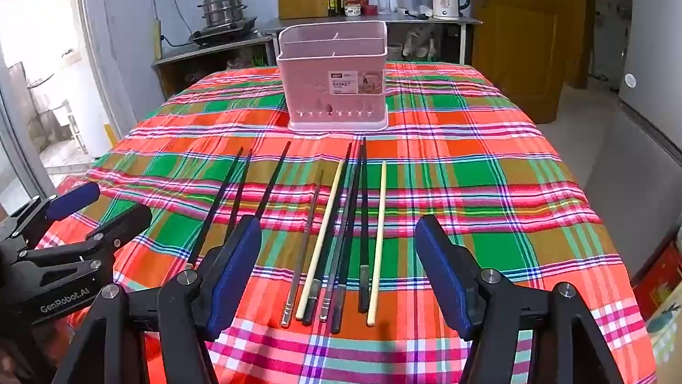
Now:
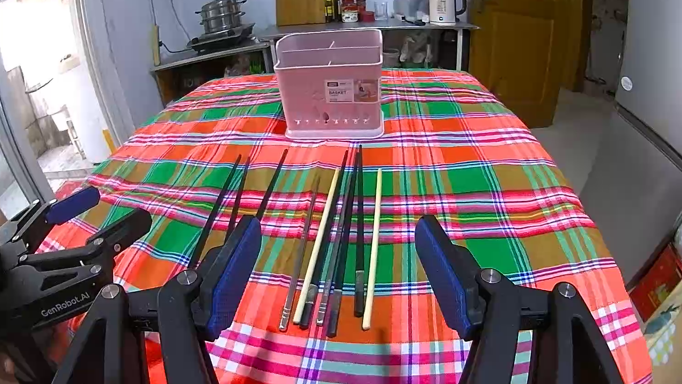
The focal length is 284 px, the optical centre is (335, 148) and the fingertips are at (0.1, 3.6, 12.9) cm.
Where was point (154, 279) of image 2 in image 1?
[154, 273]
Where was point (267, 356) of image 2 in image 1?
[268, 353]
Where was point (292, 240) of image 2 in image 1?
[295, 234]
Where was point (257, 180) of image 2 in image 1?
[259, 172]
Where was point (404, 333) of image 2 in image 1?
[410, 330]
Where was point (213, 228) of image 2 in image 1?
[214, 222]
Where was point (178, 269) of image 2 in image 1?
[178, 264]
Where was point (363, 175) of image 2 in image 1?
[367, 168]
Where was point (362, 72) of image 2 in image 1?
[366, 64]
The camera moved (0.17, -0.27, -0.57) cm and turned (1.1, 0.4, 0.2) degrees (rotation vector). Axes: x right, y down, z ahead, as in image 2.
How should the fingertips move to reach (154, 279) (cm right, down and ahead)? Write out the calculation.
In image 1: (154, 273)
Lens distortion: too large to triangulate
Depth by eye ≈ 20.8 cm
Right of the camera ≈ -17.2 cm
Down from the camera ≈ 12.5 cm
From the fingertips = (right, down, depth) - fingertips = (-17.2, 12.5, 20.8) - (0.1, 3.6, 12.9) = (-17.3, 8.9, 7.9) cm
Between the fingers? no
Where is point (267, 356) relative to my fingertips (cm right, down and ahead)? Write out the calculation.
In image 1: (268, 353)
Lens distortion: too large to triangulate
Depth by eye ≈ 15.4 cm
Right of the camera ≈ -4.8 cm
Down from the camera ≈ 14.5 cm
From the fingertips = (right, down, depth) - fingertips = (-4.8, 14.5, 15.4) - (0.1, 3.6, 12.9) = (-4.9, 10.9, 2.5) cm
Between the fingers? no
